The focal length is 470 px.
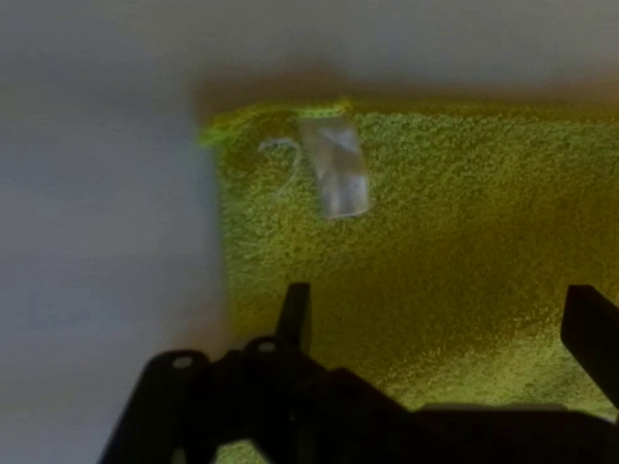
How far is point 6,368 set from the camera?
0.661ft

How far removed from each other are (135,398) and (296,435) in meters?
0.034

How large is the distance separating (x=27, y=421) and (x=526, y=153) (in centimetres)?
23.2

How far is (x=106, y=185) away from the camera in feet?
0.570

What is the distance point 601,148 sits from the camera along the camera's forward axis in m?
0.167

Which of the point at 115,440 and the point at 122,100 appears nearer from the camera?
the point at 115,440

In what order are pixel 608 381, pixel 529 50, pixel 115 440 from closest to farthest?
1. pixel 115 440
2. pixel 608 381
3. pixel 529 50

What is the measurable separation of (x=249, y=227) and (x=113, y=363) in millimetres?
85

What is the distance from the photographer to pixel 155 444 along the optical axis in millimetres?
86

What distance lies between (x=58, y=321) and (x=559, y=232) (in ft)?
0.649

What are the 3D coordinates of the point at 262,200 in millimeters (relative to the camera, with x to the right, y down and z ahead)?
(-16, -11, 170)

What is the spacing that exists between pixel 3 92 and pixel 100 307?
0.268 ft

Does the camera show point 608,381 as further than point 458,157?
No

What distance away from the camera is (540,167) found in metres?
0.170

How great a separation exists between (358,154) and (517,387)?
0.115 m

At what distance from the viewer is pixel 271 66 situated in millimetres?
159

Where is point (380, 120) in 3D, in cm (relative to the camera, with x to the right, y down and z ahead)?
(2.5, -3.8, 16.1)

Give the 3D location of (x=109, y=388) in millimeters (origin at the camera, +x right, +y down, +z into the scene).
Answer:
(-84, 66, 207)

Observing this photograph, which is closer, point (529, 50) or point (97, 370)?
point (529, 50)

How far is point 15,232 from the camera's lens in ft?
0.590

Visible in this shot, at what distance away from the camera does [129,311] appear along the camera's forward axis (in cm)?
19.3

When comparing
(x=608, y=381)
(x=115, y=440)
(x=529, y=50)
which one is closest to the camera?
(x=115, y=440)

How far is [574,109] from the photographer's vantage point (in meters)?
0.163
